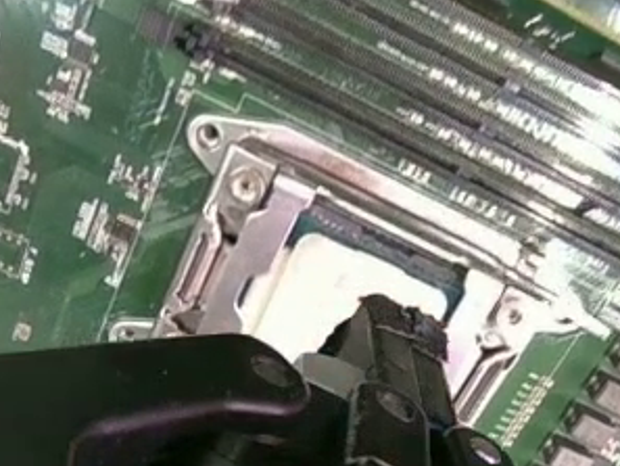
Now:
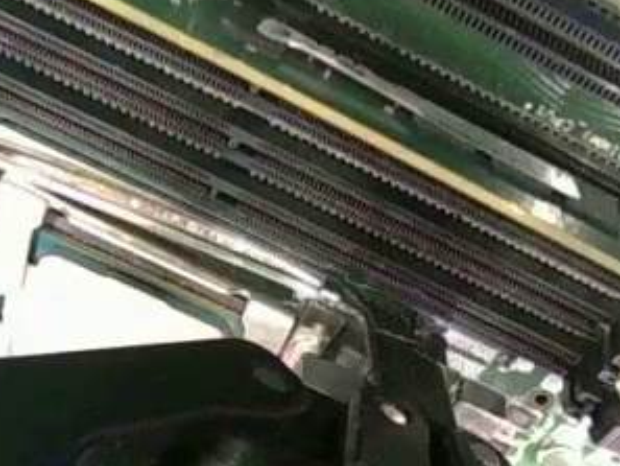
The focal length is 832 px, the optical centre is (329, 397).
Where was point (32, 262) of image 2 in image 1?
[290, 243]
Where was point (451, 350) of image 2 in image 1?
[618, 310]
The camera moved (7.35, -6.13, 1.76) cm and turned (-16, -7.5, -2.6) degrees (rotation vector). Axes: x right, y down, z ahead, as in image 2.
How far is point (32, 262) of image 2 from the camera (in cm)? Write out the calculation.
Same point in image 1: (290, 243)
Lens distortion: small
With the camera's turn undone = (290, 243) rotated by (16, 7.5, 2.6) degrees = (415, -18)
Shift in x = 415 - 32 = 383 px
Pixels from centre = 415 - 329 = 86 px
Depth = (focal length * move right - pixels from centre * move ahead) / shift = (832 * 7.35 - 86 * 1.76) / 383 = (6115.2 - 151.36) / 383 = 5963.84 / 383 = 15.6 cm
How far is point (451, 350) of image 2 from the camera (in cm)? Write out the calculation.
Same point in image 1: (618, 310)
Lens distortion: small
With the camera's turn undone = (618, 310) rotated by (16, 7.5, 2.6) degrees = (784, 66)
Shift in x = 784 - 451 = 333 px
Pixels from centre = 784 - 329 = 455 px
Depth = (focal length * move right - pixels from centre * move ahead) / shift = (832 * 7.35 - 455 * 1.76) / 333 = (6115.2 - 800.8) / 333 = 5314.4 / 333 = 16.0 cm
